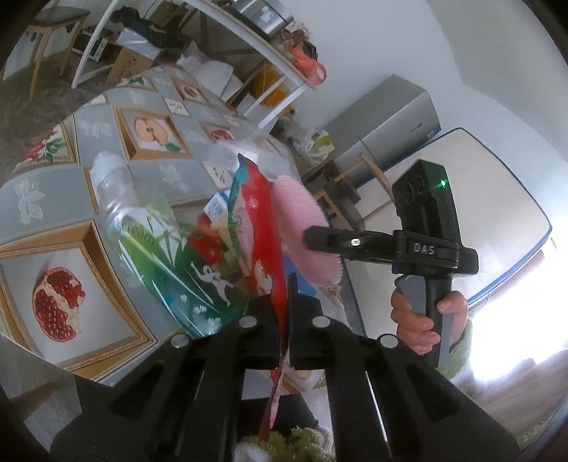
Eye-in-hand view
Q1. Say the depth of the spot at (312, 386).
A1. 9.6 inches

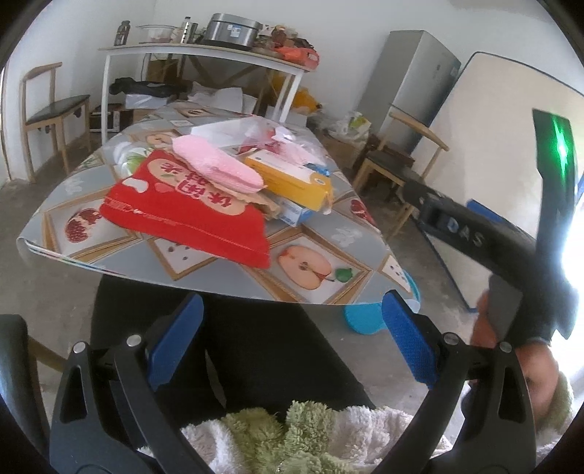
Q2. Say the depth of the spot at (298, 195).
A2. 11.2 inches

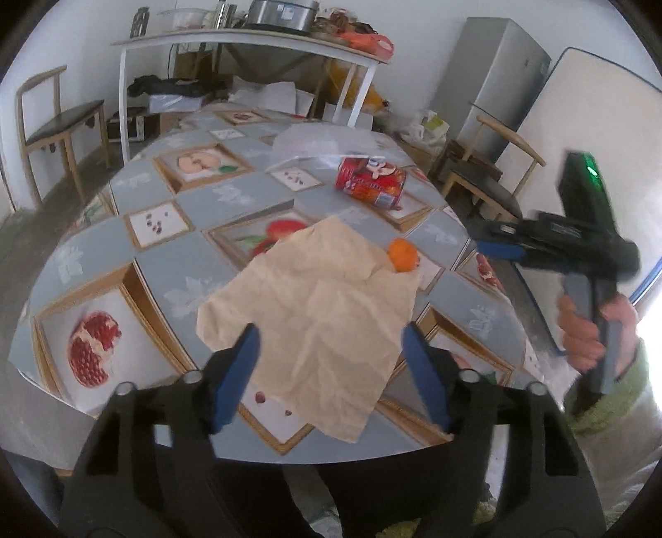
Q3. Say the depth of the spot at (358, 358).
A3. 7.4 inches

